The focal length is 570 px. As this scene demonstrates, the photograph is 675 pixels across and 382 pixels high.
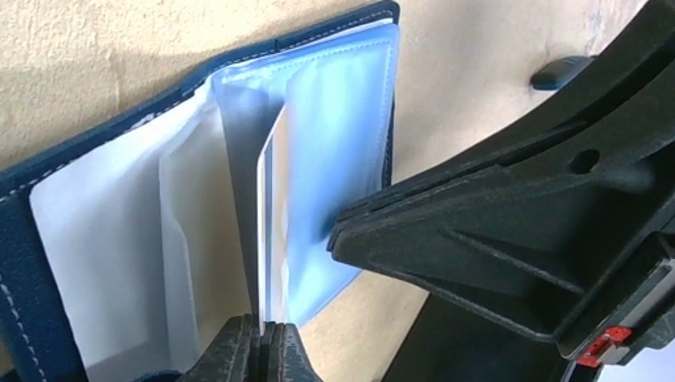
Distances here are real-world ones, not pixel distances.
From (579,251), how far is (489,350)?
0.108m

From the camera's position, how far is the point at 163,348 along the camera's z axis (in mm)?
153

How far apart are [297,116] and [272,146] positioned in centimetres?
1.6

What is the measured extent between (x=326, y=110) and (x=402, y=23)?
60mm

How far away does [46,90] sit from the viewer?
116 mm

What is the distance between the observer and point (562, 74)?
1.124 ft

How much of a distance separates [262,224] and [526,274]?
0.092 metres

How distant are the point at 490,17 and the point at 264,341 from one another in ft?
0.701

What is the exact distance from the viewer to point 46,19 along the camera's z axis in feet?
0.371

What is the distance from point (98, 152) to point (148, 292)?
0.041m

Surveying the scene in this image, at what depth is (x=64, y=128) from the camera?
0.398 feet

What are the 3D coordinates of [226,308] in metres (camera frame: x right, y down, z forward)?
(-0.033, 0.035, 0.165)

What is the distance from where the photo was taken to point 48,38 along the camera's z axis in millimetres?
114

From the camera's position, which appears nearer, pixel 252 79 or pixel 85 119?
pixel 85 119

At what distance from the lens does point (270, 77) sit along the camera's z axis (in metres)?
0.159

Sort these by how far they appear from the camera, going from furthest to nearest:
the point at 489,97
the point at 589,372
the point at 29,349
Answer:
the point at 589,372
the point at 489,97
the point at 29,349

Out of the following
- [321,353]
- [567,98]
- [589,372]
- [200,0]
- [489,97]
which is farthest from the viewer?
[589,372]

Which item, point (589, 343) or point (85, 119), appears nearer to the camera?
point (85, 119)

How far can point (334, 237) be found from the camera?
7.59 inches

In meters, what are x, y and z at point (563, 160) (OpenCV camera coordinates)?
(0.063, -0.008, 0.167)

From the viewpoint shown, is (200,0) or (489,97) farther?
(489,97)

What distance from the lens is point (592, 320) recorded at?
182 mm

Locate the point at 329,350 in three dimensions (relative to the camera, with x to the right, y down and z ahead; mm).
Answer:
(-4, 69, 240)
